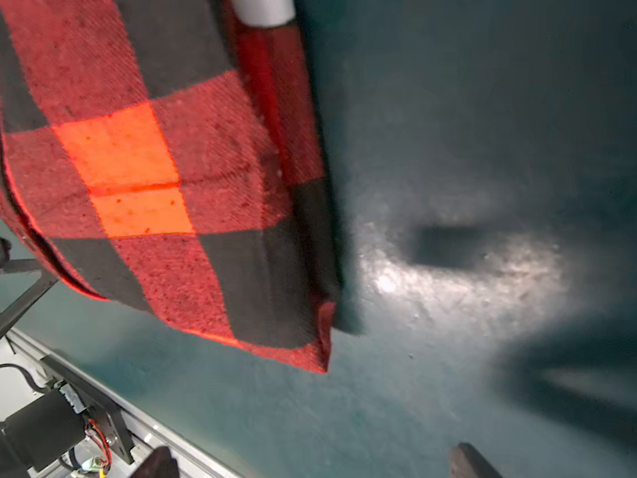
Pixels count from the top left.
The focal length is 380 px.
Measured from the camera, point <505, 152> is 3.4 in away.
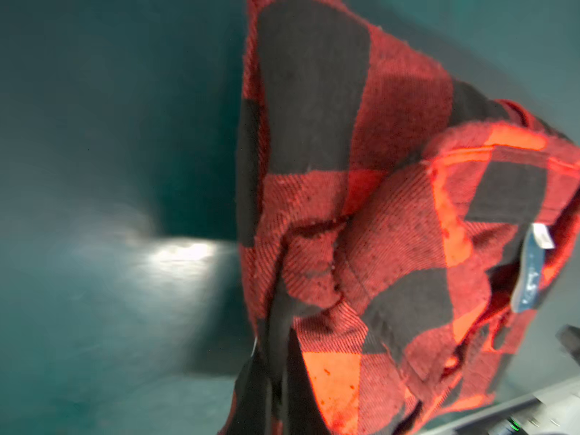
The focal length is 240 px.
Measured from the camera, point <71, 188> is 3.2 in away.
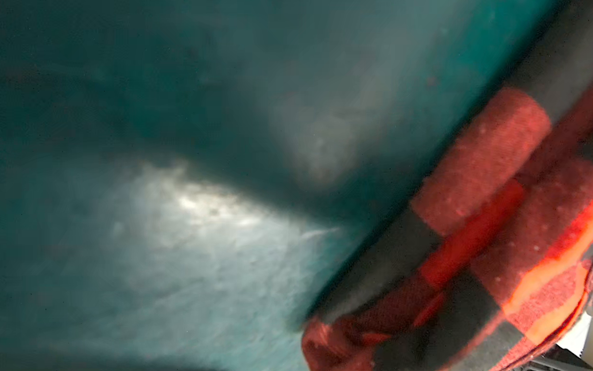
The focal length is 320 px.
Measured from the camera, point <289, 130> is 2.2 in away.
